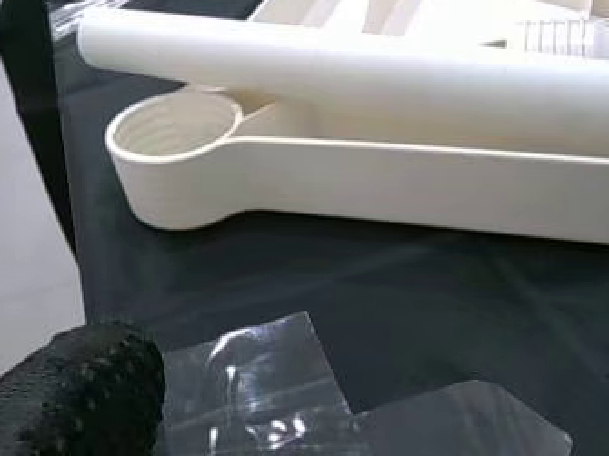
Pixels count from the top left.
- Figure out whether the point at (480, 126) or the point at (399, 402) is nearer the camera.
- the point at (399, 402)
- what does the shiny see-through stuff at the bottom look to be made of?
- clear plastic film
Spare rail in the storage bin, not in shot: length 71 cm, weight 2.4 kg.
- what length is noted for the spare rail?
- 71 cm
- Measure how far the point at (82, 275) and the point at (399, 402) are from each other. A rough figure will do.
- 13cm
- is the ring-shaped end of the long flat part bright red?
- no, it's off-white
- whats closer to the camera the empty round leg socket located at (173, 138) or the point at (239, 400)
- the point at (239, 400)
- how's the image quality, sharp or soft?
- a bit soft and grainy
